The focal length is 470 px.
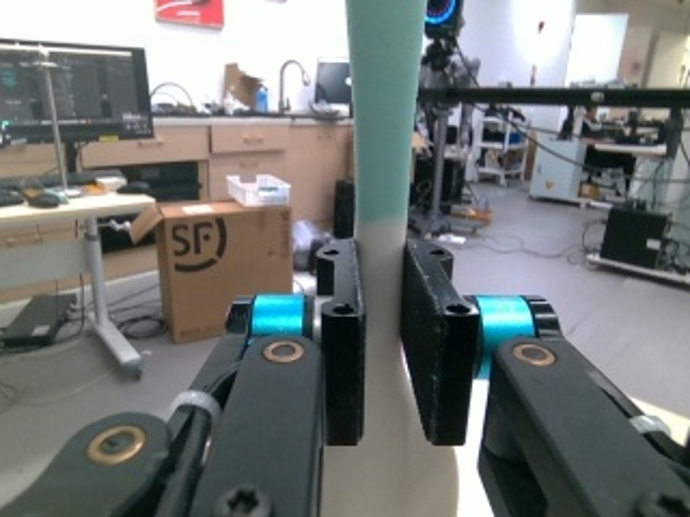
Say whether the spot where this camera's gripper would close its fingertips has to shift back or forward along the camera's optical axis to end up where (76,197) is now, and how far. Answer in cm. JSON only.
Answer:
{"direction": "forward", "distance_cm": 130.8}

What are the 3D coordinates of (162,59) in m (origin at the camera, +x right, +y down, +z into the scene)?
(-1.096, -1.200, 2.759)

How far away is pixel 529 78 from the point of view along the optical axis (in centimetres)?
509.4

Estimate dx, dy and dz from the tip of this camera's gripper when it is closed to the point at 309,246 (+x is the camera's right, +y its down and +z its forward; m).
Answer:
(-0.201, -0.070, 2.405)

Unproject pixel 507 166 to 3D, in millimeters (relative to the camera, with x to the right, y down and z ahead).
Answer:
(1983, -1121, 5748)

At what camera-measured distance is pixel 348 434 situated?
0.083m

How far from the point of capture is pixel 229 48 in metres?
3.053

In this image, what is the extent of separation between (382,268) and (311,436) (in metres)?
0.049

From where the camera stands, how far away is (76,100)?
156.5cm

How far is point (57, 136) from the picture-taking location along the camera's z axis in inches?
56.12

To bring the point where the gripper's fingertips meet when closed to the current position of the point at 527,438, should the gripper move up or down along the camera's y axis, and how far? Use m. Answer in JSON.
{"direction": "down", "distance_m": 0.017}

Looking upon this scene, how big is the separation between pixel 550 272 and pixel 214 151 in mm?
2110

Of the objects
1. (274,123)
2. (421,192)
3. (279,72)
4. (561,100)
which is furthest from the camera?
(421,192)

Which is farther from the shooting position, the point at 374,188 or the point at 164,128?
the point at 164,128

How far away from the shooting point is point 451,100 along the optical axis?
1209mm

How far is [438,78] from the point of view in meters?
1.209

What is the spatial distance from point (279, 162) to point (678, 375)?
7.725 feet

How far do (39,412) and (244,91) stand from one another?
7.817 ft

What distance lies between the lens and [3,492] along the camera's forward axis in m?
1.139

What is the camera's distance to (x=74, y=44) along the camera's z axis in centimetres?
152.1

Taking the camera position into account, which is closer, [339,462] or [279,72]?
[339,462]

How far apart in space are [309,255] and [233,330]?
2.451 meters

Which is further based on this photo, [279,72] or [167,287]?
[279,72]

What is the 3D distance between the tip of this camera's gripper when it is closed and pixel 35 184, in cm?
173.2

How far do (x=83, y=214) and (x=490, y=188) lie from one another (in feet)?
15.796

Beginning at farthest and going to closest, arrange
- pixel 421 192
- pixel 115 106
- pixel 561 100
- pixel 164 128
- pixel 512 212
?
pixel 512 212, pixel 421 192, pixel 164 128, pixel 115 106, pixel 561 100

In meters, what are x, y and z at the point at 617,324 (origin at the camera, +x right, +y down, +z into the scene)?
(1.246, 0.301, 2.161)
